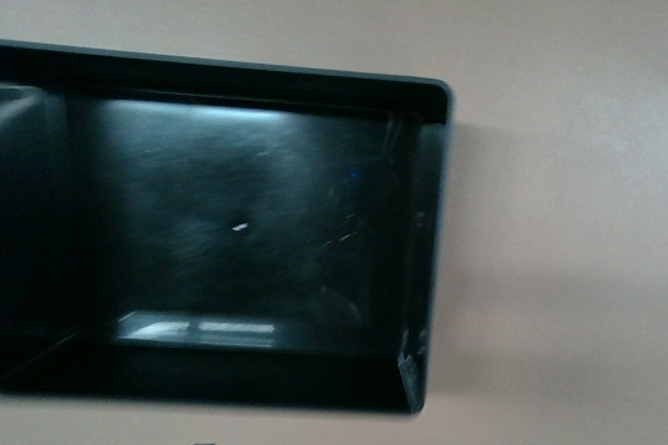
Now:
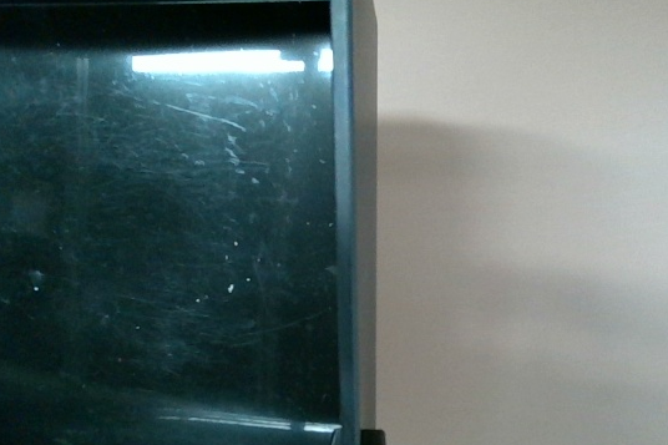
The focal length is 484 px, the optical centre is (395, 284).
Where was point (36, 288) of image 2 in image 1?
out of view
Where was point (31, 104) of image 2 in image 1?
out of view
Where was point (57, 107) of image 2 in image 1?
out of view
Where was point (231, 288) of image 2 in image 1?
out of view
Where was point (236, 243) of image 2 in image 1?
out of view
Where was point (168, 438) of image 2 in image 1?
out of view
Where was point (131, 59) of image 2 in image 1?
out of view
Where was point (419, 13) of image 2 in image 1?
out of view
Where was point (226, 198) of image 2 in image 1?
out of view
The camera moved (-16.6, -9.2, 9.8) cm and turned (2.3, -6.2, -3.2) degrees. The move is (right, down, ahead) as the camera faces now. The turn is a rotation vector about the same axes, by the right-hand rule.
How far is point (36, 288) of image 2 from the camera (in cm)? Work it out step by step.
Same point in image 1: out of view, so can't triangulate
Estimated depth ≈ 20.8 cm
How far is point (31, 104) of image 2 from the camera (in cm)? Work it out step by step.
Same point in image 1: out of view, so can't triangulate
Estimated depth ≈ 19.3 cm
